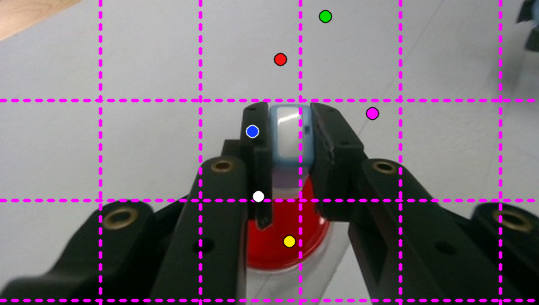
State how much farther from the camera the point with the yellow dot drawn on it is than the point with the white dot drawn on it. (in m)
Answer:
0.06m
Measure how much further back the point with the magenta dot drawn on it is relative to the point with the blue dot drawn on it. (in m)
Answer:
0.12m
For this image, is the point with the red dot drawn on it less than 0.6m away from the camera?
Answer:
yep
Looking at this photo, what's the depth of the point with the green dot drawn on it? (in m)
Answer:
0.28m
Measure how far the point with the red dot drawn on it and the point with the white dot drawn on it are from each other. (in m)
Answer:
0.18m
